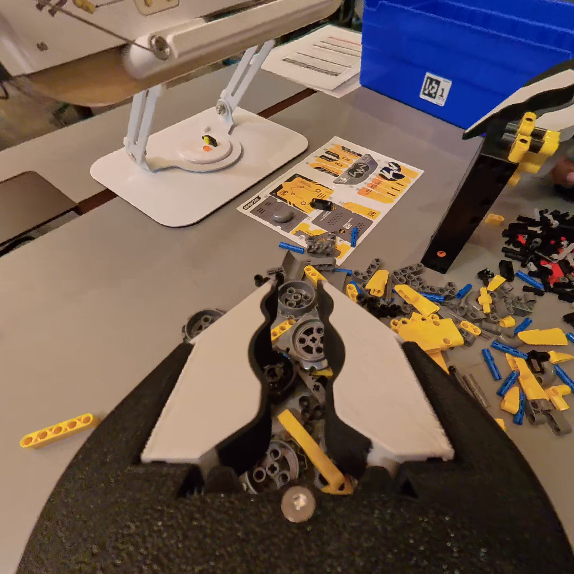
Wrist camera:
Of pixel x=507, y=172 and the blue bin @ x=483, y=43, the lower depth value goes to pixel x=507, y=172.
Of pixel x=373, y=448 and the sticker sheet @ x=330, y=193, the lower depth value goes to pixel x=373, y=448.
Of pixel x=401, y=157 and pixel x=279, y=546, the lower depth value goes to pixel x=279, y=546.
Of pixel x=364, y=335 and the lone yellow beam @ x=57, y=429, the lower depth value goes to pixel x=364, y=335.
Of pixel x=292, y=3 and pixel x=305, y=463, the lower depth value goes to pixel x=305, y=463.
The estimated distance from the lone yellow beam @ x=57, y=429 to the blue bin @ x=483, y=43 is 552 mm.
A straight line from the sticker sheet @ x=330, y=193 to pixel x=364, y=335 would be 274 mm long.
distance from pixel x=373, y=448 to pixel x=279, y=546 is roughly 28 mm
